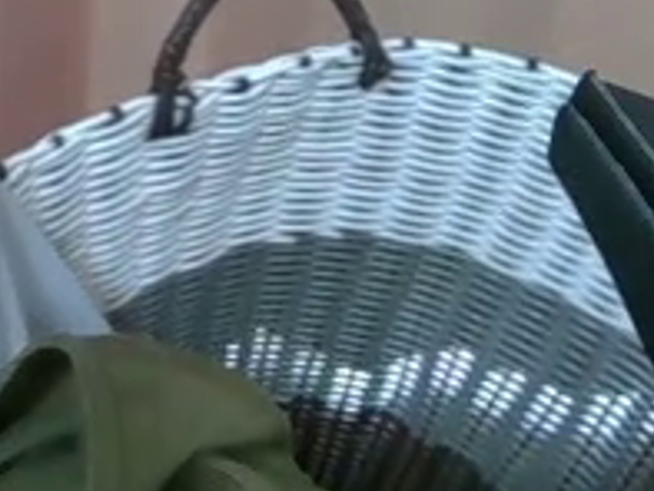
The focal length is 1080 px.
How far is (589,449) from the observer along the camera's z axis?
0.698 m

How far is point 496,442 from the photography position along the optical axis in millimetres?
739

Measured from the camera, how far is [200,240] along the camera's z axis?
0.601m

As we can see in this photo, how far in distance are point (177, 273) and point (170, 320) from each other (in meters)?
0.034

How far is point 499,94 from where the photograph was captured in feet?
1.997

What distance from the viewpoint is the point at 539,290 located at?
2.215 ft

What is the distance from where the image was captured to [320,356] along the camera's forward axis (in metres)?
0.727

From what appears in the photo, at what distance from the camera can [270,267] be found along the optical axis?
2.145 feet

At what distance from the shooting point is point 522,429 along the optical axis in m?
0.726

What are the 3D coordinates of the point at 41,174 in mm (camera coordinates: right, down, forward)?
(-135, -33, 499)

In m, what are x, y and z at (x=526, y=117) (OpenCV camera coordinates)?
(0.103, -0.070, 0.613)

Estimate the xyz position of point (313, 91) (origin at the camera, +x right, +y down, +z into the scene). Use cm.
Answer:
(-0.9, -8.1, 57.3)

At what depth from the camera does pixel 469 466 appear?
751mm

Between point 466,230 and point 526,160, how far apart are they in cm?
5.8
